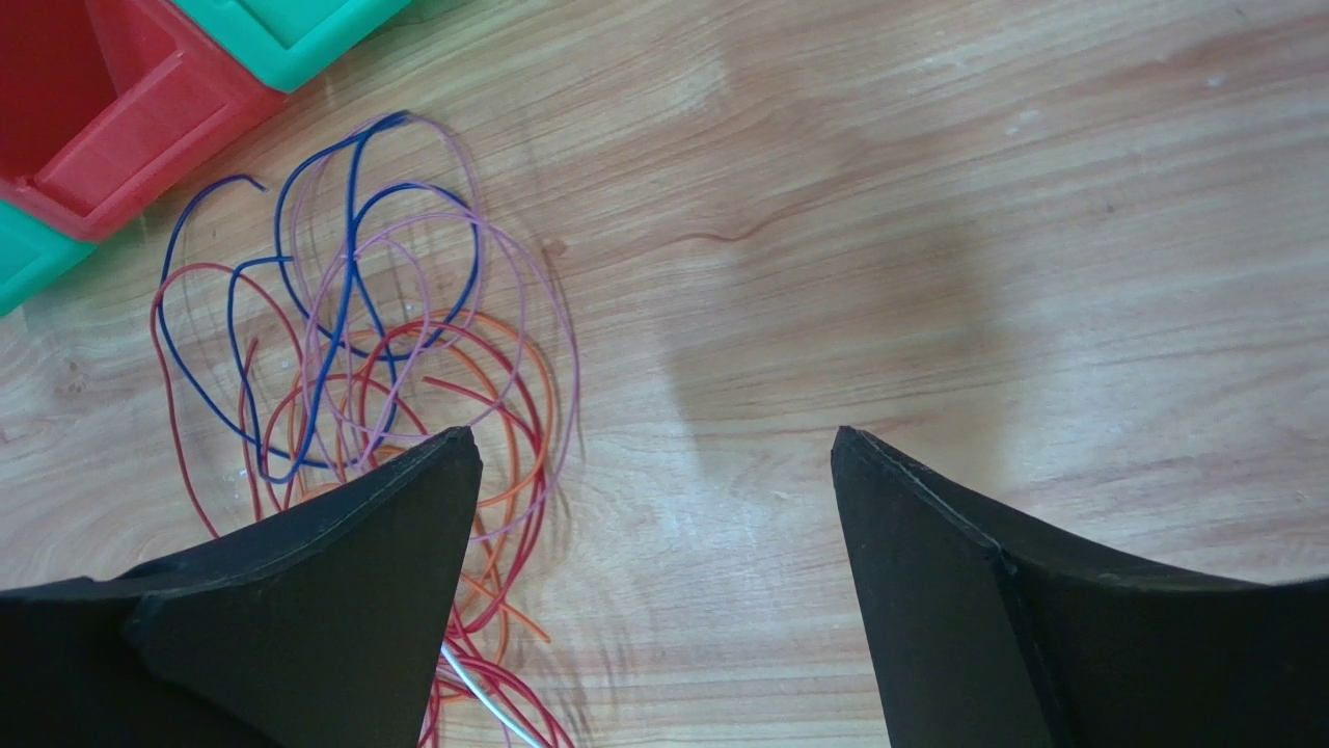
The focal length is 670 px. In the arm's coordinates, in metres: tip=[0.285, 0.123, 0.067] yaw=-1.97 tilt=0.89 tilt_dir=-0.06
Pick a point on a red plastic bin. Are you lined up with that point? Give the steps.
Red plastic bin: at (131, 97)
Where the gripper would land if it went straight down: (726, 419)
Error right in the picture ≈ -0.190 m
Error up in the picture ≈ 0.108 m
Picture right, in the arm's axes = (cos(yaw), sin(yaw)) = (cos(-1.97), sin(-1.97)) = (-0.389, -0.921)
Picture up, in the arm's axes = (-sin(yaw), cos(yaw)) = (0.921, -0.389)
Move = error right × picture right + error up × picture up = -0.190 × (-0.389, -0.921) + 0.108 × (0.921, -0.389) = (0.173, 0.133) m
New position = tip + move = (0.285, 0.123) + (0.173, 0.133) = (0.458, 0.256) m
Distance to move = √(0.173² + 0.133²) = 0.218 m
Lined up (within 0.02 m)? 0.218 ≥ 0.02, so no
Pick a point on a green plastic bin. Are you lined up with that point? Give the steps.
Green plastic bin: at (283, 34)
Where the gripper would land if it went straight down: (726, 419)
Error right in the picture ≈ -0.126 m
Error up in the picture ≈ 0.119 m
Picture right, in the arm's axes = (cos(yaw), sin(yaw)) = (cos(-1.97), sin(-1.97)) = (-0.389, -0.921)
Picture up, in the arm's axes = (-sin(yaw), cos(yaw)) = (0.921, -0.389)
Move = error right × picture right + error up × picture up = -0.126 × (-0.389, -0.921) + 0.119 × (0.921, -0.389) = (0.159, 0.070) m
New position = tip + move = (0.285, 0.123) + (0.159, 0.070) = (0.444, 0.193) m
Distance to move = √(0.159² + 0.070²) = 0.174 m
Lined up (within 0.02 m)? 0.174 ≥ 0.02, so no
